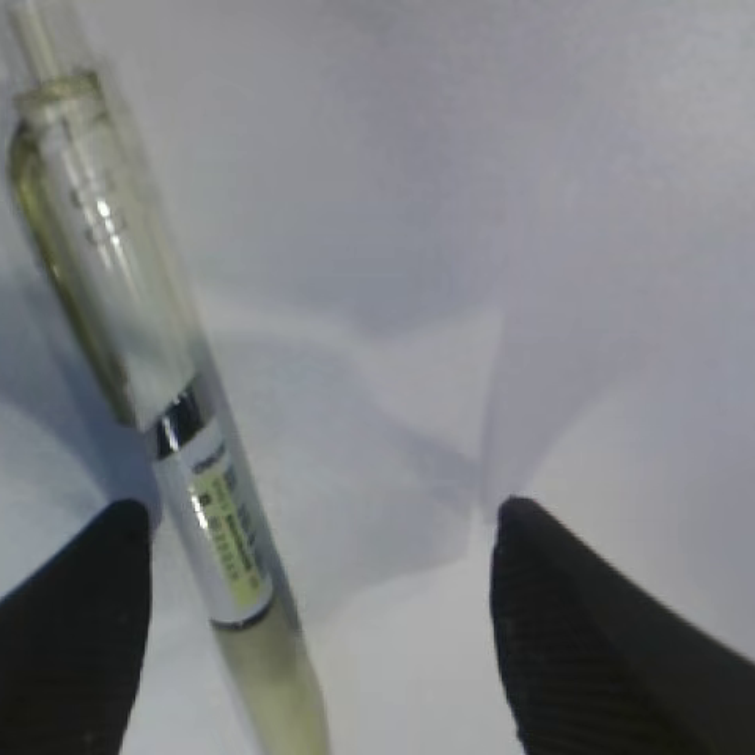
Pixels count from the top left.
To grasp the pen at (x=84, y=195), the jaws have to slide left.
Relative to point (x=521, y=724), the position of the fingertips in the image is higher.
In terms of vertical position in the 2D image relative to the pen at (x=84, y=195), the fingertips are further down.
